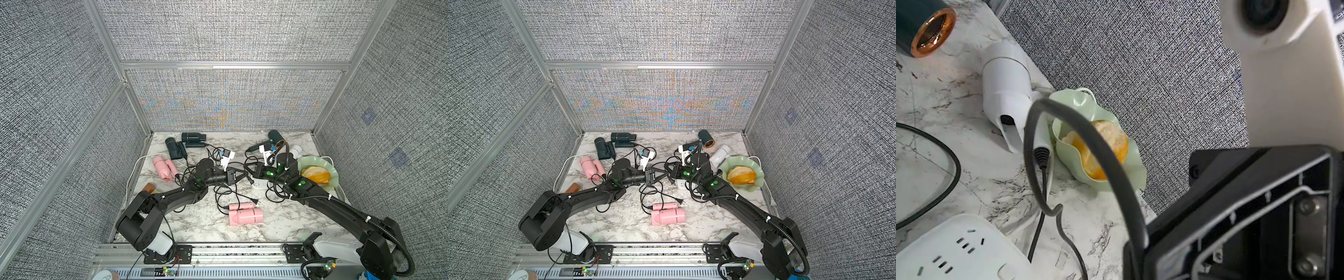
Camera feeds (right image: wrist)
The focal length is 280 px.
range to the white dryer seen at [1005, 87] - 404 mm
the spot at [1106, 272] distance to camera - 392 mm
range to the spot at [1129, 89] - 659 mm
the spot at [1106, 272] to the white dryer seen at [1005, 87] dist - 282 mm
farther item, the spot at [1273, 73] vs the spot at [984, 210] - The spot at [984, 210]
